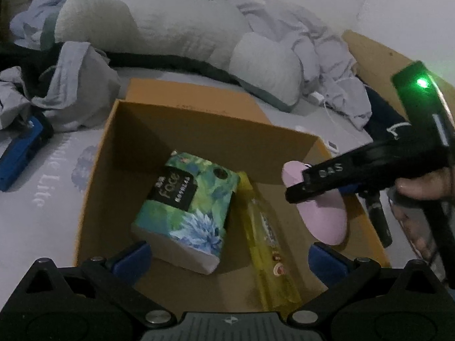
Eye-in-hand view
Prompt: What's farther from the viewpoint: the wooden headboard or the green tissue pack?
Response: The wooden headboard is further.

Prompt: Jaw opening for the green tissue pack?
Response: About 87 millimeters.

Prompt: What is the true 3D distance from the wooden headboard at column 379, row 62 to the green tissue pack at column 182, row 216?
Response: The distance is about 1406 millimeters.

